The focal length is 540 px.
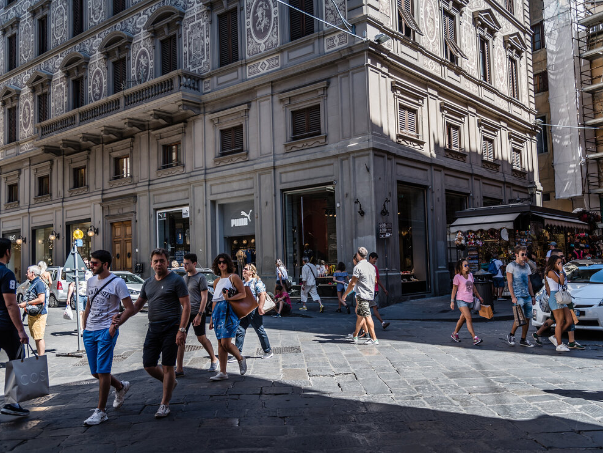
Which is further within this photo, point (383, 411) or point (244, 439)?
point (383, 411)

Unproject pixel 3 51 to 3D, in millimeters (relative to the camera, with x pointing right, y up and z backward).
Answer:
(-16826, 9905, -30330)

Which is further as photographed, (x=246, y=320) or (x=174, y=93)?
(x=174, y=93)

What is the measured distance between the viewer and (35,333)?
8.88 meters

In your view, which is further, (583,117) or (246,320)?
(583,117)

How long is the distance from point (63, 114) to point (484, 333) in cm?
2127

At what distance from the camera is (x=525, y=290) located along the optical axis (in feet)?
30.1

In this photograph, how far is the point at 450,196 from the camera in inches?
835

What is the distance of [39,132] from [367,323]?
74.3 feet

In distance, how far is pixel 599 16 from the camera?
3084cm

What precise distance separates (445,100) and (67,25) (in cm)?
1885

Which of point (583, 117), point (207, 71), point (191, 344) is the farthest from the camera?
point (583, 117)

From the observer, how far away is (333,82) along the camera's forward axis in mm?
17990

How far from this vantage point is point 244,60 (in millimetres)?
20069

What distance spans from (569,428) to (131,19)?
78.7 feet

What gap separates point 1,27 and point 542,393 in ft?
111

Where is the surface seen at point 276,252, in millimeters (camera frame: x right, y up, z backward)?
(-893, -925, -18949)

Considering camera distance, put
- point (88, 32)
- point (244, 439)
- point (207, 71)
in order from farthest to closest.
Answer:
point (88, 32), point (207, 71), point (244, 439)

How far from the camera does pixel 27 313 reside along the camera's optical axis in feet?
29.4

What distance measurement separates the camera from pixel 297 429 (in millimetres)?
5047

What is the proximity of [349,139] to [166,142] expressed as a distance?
8.87 m

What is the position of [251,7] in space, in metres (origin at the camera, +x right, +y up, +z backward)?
(-1.86, 8.15, -20.05)

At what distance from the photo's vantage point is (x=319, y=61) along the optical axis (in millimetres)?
17987
